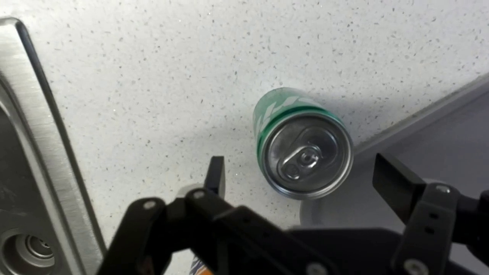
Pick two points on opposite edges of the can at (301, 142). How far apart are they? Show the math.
Real size ≈ 5.8 cm
Edge pixels: (256, 148), (350, 136)
Apparent size = √((350 − 256)² + (148 − 136)²) = 95 px
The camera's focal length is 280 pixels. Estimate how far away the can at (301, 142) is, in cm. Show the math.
Distance = focal length × real size / apparent size = 280 × 5.8 / 95 = 17.1 cm
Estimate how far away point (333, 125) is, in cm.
17.0
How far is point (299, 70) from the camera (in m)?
0.25
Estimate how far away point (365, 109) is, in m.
0.26
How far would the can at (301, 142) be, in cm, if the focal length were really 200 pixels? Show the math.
Distance = focal length × real size / apparent size = 200 × 5.8 / 95 = 12.2 cm
